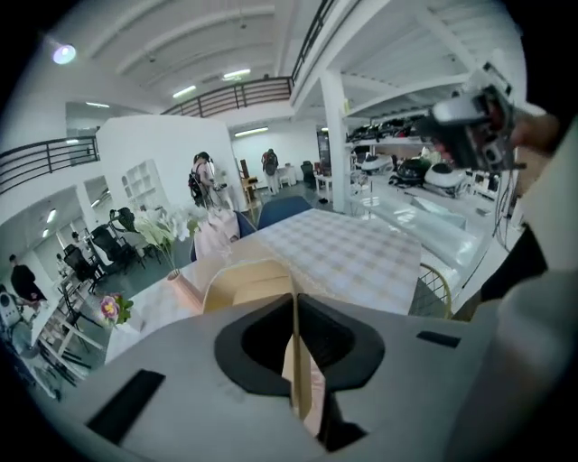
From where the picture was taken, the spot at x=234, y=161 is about 101 in away.
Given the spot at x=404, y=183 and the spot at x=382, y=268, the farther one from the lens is the spot at x=404, y=183.
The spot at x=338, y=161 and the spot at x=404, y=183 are 50 in apart.
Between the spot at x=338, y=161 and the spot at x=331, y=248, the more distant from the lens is the spot at x=338, y=161.
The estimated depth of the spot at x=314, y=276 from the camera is 15 in.
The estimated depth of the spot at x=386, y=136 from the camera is 41 in.
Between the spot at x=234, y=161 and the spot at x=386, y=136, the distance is 106 in.
